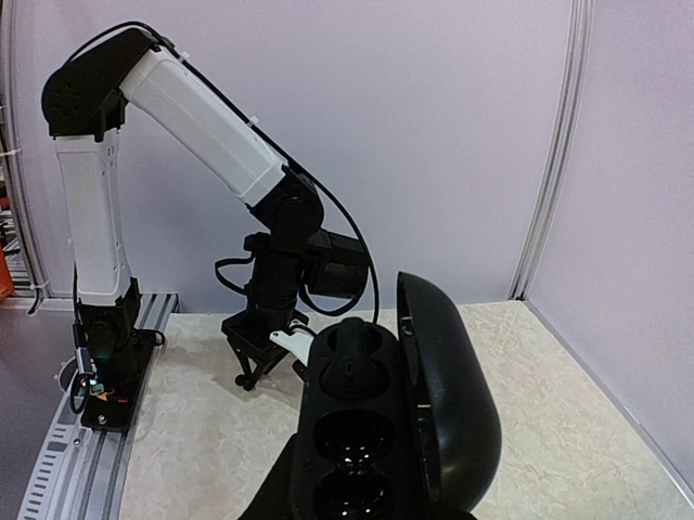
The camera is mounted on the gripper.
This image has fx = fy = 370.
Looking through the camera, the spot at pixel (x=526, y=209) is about 70.2 cm away.
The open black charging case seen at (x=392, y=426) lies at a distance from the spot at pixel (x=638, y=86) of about 67.8 cm.
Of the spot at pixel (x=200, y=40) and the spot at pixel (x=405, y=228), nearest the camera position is the spot at pixel (x=200, y=40).
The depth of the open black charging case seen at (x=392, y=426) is 6.9 cm.
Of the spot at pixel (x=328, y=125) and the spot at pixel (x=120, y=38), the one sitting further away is the spot at pixel (x=328, y=125).
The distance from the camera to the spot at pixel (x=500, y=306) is 72.0 cm.
